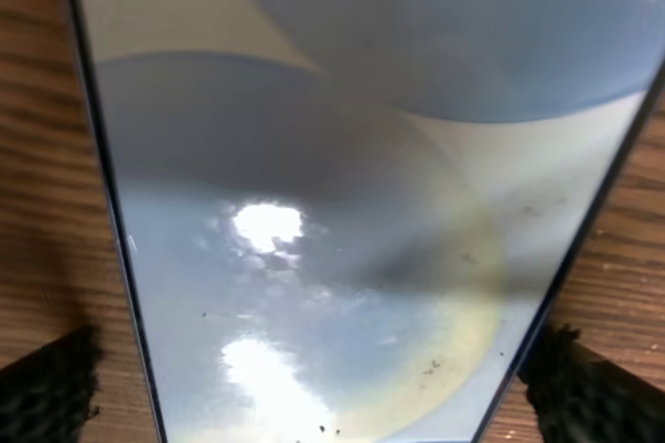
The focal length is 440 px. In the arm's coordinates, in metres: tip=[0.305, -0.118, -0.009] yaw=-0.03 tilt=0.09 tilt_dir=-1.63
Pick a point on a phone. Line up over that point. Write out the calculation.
Phone: pixel (367, 118)
Spot straight below the gripper: (294, 357)
Offset right in the image ≈ 0.010 m
Offset up in the image ≈ 0.055 m
Image right, in the arm's axes = (cos(yaw), sin(yaw)) = (cos(-0.03), sin(-0.03)) = (1.000, -0.030)
Image up, in the arm's axes = (-sin(yaw), cos(yaw)) = (0.030, 1.000)
Move = offset right × image right + offset up × image up = 0.010 × (1.000, -0.030) + 0.055 × (0.030, 1.000) = (0.012, 0.055) m
Goal = tip + move = (0.305, -0.118) + (0.012, 0.055) = (0.317, -0.063) m
Distance to move = √(0.012² + 0.055²) = 0.056 m
Lined up already (within 0.02 m)? 0.056 ≥ 0.02, so no
